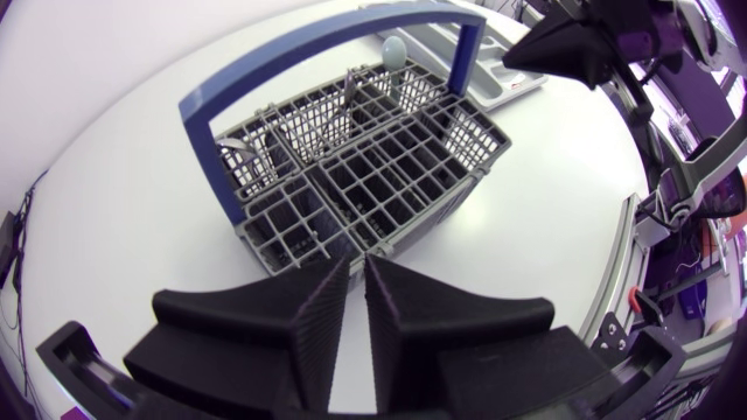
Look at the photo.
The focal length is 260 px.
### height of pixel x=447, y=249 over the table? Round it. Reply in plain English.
Relative to the table, the height of pixel x=447, y=249 is 0cm.

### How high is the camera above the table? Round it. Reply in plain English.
The camera is 27cm above the table.

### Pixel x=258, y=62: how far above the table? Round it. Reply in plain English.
Pixel x=258, y=62 is 21cm above the table.

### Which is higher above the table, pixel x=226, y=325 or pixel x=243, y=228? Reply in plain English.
Of pixel x=226, y=325 and pixel x=243, y=228, pixel x=226, y=325 is higher.

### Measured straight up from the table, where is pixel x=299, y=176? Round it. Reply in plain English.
Relative to the table, the height of pixel x=299, y=176 is 13cm.

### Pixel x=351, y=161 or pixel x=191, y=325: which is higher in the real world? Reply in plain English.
The one that's higher is pixel x=191, y=325.

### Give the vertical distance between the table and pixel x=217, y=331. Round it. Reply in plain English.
Pixel x=217, y=331 is 22cm above the table.

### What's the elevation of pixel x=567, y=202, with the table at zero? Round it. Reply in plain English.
Measured up from the table, pixel x=567, y=202 is at 0cm.

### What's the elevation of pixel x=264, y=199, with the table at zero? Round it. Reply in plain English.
Relative to the table, the height of pixel x=264, y=199 is 13cm.

